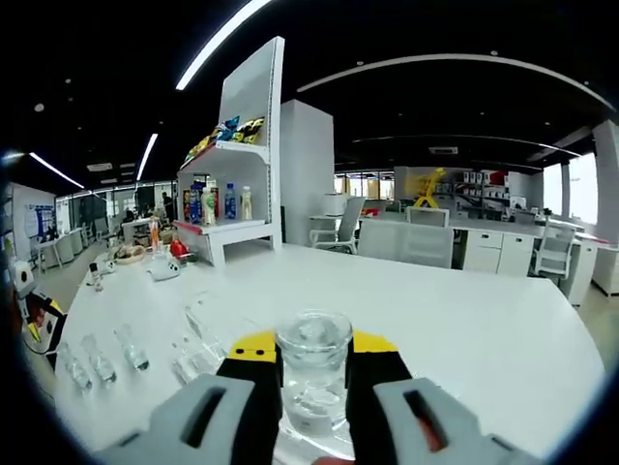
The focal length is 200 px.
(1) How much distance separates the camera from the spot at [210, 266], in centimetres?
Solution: 78.7
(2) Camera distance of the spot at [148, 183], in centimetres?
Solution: 473.9
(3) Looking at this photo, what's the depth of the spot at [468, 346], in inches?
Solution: 10.7
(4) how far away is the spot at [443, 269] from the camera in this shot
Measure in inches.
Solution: 26.7
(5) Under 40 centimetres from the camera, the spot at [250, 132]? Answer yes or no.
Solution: no
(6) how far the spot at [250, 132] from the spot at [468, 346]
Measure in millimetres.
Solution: 1185
